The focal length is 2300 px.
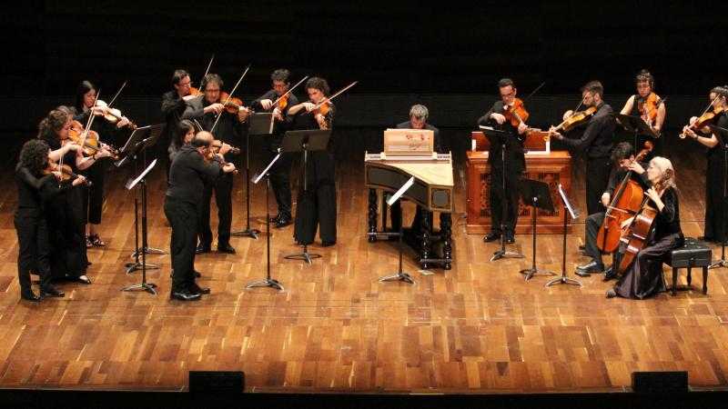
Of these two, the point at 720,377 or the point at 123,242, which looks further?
the point at 123,242

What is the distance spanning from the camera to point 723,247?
1726 centimetres

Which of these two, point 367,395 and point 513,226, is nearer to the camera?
point 367,395

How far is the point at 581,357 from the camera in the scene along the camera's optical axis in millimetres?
14172

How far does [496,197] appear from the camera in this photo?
60.5 ft

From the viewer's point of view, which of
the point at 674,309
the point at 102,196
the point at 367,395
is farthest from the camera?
the point at 102,196

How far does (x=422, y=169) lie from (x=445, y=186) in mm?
733

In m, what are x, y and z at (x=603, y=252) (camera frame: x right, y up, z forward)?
(1.71, -0.34, 16.47)

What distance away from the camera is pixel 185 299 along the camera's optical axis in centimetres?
1607

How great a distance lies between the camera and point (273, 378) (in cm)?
1370

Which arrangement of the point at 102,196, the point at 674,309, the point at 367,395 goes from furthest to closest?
the point at 102,196
the point at 674,309
the point at 367,395

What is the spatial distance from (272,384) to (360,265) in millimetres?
3987

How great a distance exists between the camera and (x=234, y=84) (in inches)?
1034

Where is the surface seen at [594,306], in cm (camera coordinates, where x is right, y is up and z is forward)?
(158, -70, 1578)

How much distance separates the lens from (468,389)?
13.1m

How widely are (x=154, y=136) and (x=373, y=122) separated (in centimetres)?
961

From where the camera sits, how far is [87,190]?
1769cm

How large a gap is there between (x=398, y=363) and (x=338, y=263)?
140 inches

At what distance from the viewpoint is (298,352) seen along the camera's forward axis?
14410mm

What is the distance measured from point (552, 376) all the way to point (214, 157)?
3.72 m

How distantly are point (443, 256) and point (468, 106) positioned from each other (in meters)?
9.06

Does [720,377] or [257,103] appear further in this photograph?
[257,103]

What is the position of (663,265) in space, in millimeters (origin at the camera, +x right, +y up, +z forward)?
(2263, -464, 17390)
